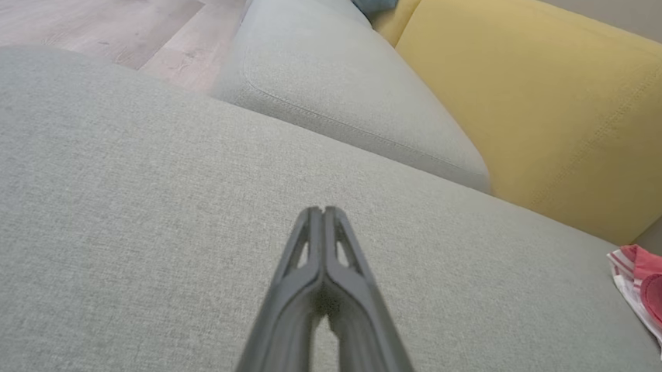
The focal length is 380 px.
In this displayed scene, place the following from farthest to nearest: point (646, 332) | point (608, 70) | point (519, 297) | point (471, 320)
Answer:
point (608, 70) → point (646, 332) → point (519, 297) → point (471, 320)

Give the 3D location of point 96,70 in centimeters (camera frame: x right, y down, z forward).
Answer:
(-24.0, -11.9, 37.8)

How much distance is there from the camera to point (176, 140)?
320 millimetres

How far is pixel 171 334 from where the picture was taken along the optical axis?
188mm

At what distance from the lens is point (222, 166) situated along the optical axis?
315mm

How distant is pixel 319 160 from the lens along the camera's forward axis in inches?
15.66

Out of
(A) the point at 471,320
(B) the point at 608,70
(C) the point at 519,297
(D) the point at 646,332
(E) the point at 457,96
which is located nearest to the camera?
(A) the point at 471,320

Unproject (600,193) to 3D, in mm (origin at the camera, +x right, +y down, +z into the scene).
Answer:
(502, 14, 709)

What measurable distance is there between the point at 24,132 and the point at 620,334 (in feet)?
1.765

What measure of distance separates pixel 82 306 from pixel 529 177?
0.772 m

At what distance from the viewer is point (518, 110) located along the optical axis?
82.3 centimetres

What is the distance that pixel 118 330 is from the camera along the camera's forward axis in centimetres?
17.9

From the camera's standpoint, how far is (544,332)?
0.314m

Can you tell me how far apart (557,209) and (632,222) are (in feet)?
0.585

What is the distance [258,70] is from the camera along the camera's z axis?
2.142 feet

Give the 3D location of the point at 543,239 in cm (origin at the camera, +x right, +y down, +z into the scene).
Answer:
(26.4, 6.6, 47.5)

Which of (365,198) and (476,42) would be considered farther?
(476,42)

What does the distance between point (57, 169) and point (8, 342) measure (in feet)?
0.402

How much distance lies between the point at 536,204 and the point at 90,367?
2.528 feet

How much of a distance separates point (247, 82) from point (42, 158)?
412 millimetres

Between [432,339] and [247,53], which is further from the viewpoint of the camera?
[247,53]

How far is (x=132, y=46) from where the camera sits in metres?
1.303

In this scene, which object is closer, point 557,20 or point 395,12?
point 557,20
